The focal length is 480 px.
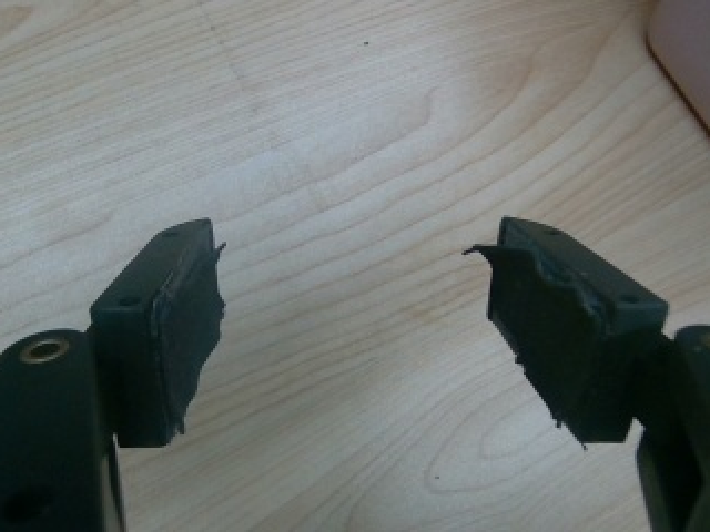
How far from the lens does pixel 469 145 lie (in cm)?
19.5

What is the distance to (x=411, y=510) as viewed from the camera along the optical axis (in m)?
0.155

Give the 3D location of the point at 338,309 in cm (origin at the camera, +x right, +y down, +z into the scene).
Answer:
(-0.6, 1.5, 16.8)

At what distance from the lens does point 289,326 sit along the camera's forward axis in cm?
16.3

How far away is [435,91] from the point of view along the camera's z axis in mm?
199

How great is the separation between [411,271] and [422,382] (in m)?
0.039

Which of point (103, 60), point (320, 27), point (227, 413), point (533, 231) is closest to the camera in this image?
point (533, 231)

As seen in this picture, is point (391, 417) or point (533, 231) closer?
point (533, 231)

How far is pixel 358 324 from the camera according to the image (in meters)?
0.168

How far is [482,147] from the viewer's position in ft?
0.641

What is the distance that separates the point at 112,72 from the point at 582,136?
190mm

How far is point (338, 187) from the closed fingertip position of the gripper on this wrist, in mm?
77

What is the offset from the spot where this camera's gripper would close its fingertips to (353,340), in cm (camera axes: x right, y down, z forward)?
(0.2, 3.0, 5.8)

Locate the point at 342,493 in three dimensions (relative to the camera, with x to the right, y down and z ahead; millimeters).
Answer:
(-4, 72, 153)

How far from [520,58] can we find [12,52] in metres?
0.204

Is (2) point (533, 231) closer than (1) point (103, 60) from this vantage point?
Yes

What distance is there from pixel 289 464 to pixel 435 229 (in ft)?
0.318

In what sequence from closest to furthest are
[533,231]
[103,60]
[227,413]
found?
1. [533,231]
2. [227,413]
3. [103,60]

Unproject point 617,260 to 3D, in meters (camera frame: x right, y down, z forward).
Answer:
(0.101, -0.002, 0.192)

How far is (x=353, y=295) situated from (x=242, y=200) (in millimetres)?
53

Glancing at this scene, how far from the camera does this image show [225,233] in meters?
0.168

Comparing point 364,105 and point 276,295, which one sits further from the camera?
point 364,105

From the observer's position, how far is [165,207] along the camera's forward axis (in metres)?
0.167

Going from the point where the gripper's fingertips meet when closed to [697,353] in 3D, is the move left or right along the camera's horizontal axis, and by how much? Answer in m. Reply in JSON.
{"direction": "right", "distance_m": 0.050}

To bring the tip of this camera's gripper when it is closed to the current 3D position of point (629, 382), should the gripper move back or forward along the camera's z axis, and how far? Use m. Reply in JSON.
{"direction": "back", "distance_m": 0.029}

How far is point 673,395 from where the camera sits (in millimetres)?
70

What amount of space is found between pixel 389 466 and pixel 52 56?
0.193 meters
